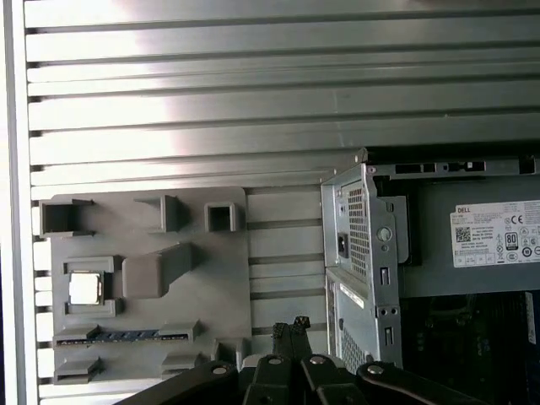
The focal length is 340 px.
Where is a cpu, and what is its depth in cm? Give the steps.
Pixel: (84, 288)
Edges: (86, 272), (86, 304)
Apparent size = 304 - 272 = 32 px
Real size ≈ 3.3 cm
Depth = focal length × real size / apparent size = 340 × 3.3 / 32 = 35.1 cm
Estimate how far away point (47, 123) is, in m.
0.381
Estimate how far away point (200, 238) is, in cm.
37.4
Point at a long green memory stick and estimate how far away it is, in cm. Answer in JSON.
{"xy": [127, 336], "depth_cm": 35.6}
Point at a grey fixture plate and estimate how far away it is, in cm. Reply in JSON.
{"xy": [202, 278], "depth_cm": 37.3}
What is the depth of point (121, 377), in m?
0.368
